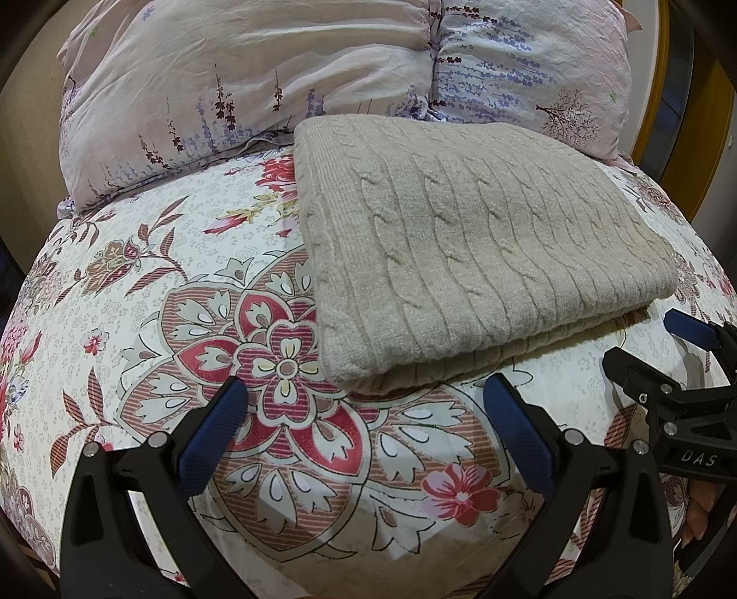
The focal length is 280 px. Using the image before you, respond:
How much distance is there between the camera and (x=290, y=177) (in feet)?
0.765

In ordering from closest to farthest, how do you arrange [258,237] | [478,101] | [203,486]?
[203,486], [258,237], [478,101]

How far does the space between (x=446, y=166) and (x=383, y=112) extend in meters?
0.212

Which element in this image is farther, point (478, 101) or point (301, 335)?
point (478, 101)

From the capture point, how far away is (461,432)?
10.3 centimetres

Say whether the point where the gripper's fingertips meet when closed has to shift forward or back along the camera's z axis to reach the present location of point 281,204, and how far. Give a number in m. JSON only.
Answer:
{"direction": "forward", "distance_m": 0.076}

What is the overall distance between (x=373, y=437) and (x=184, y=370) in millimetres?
99

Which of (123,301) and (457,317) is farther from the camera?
(123,301)

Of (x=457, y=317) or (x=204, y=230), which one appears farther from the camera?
(x=204, y=230)

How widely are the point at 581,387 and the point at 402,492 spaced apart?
101 millimetres

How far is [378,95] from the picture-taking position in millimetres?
250

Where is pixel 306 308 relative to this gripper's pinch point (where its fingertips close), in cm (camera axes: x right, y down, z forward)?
(-3.0, -3.1, 1.3)

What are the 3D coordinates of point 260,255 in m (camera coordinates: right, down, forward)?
(-0.067, -0.029, 0.170)

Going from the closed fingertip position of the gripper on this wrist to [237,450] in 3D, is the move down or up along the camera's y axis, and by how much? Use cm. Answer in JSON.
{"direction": "down", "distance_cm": 2.8}

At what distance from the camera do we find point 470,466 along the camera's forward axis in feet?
0.307

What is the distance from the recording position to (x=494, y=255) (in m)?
0.113

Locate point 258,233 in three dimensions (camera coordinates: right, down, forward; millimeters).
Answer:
(-75, -48, 185)

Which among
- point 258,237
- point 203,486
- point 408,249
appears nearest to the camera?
point 203,486

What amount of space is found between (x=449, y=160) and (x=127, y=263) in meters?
0.252

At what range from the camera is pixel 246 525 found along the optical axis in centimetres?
7.9

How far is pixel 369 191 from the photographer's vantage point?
11.3 cm

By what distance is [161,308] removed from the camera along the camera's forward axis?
14.6 cm

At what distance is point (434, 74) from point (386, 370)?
1.305ft

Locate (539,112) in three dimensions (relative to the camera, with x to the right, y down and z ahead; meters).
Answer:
(0.256, -0.280, 0.291)

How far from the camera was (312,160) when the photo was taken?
135 millimetres

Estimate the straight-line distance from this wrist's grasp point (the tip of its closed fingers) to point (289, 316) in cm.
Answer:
4.8

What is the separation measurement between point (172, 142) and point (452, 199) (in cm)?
31.1
